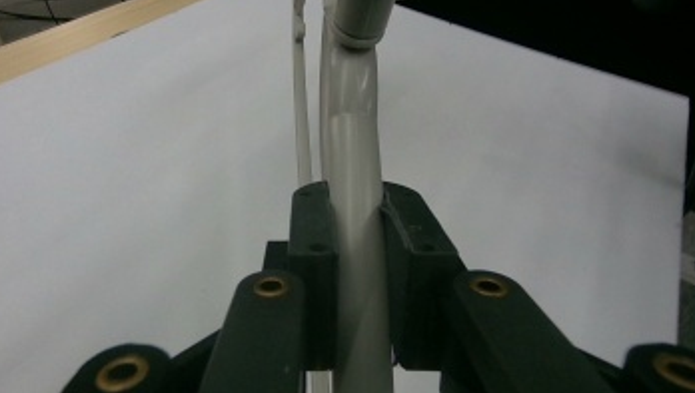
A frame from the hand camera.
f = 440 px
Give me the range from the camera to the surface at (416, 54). Roughly 44.8 centimetres.
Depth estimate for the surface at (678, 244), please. Roughly 31.9 centimetres.
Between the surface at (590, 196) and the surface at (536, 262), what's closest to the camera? The surface at (536, 262).
